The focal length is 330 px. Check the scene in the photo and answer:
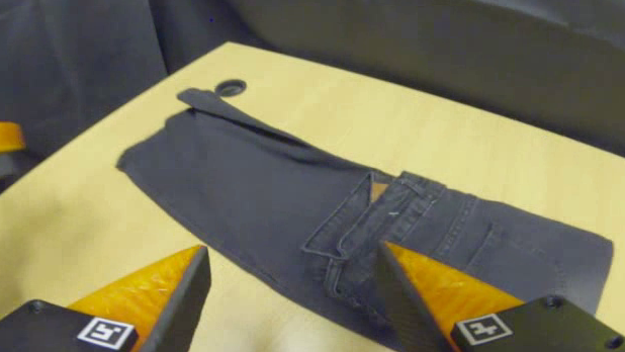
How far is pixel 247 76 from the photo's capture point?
1.765 ft

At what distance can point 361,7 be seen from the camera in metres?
0.413

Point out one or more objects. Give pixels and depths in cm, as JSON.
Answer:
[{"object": "pale wooden table", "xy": [531, 152], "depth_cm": 38.2}]

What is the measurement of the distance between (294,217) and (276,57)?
39.4cm

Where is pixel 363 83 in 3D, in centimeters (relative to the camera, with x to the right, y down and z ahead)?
(8.6, -16.9, 50.6)

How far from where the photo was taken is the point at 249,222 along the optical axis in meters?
0.324

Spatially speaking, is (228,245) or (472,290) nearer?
(472,290)

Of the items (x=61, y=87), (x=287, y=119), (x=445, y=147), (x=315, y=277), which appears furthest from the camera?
(x=61, y=87)

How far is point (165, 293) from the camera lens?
0.105 metres

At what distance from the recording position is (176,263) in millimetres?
130

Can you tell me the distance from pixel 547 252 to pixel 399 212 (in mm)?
173

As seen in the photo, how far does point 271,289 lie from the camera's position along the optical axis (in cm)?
28.5

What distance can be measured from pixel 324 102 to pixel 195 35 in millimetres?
409

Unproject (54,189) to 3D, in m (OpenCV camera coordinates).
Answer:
(-0.390, 0.046, 0.382)

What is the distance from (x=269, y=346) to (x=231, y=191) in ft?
0.634

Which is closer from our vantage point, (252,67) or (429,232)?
(429,232)

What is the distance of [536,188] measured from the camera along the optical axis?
34.1 centimetres

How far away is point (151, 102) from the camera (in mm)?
510
